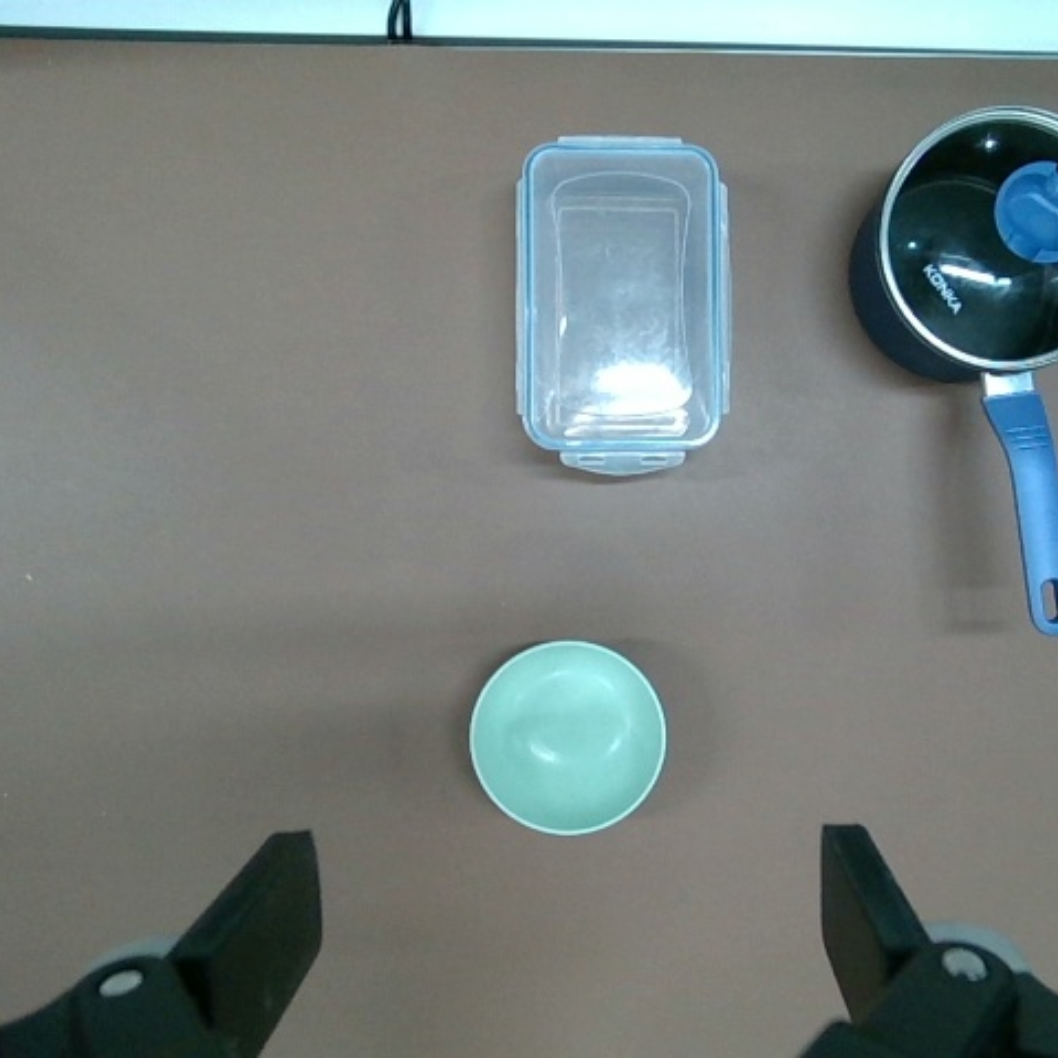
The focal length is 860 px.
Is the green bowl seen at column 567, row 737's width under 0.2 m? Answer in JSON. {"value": true}
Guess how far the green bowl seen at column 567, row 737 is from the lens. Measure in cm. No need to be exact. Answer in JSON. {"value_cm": 62}
